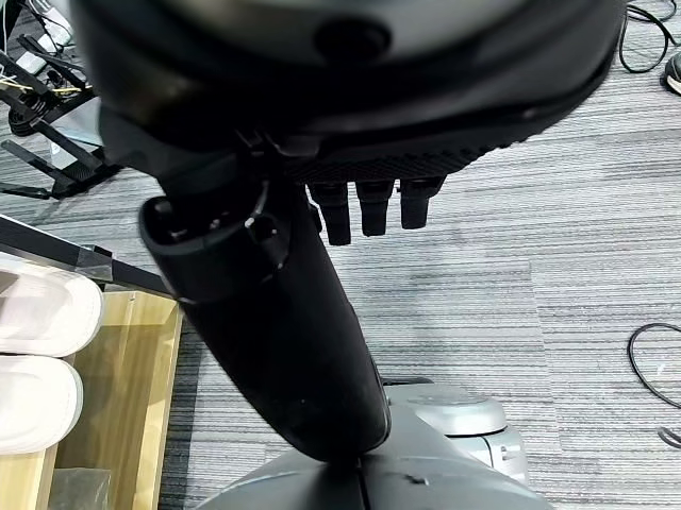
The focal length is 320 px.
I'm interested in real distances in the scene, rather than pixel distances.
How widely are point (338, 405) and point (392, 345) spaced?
0.504 metres

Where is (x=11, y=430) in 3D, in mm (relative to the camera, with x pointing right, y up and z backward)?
(-322, -162, -307)

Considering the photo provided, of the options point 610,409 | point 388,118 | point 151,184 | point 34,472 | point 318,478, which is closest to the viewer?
point 388,118

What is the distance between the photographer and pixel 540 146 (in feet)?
2.095

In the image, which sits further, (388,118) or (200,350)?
(200,350)

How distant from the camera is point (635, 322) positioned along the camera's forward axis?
0.519 meters

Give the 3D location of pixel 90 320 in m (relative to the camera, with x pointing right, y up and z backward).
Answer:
(-0.262, -0.058, -0.338)

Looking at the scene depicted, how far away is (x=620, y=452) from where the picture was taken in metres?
0.473

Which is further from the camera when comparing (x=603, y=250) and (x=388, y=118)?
(x=603, y=250)

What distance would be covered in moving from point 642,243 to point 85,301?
826mm

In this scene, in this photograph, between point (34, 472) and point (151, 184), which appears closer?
point (34, 472)

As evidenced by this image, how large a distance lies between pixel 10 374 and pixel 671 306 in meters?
0.898

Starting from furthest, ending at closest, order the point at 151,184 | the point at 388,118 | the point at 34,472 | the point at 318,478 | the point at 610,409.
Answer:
the point at 151,184, the point at 610,409, the point at 34,472, the point at 318,478, the point at 388,118

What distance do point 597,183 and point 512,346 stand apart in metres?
0.350

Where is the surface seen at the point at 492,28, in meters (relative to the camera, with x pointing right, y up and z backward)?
(0.021, 0.032, -0.044)

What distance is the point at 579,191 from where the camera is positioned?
59.9 cm

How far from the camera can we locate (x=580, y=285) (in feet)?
1.810

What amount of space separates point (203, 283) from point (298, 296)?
19 mm

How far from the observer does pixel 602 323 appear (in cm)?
52.8

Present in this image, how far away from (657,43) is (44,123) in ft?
4.461

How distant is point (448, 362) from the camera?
0.549 metres

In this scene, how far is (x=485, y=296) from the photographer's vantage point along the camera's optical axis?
1.880ft

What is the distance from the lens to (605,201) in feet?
1.919
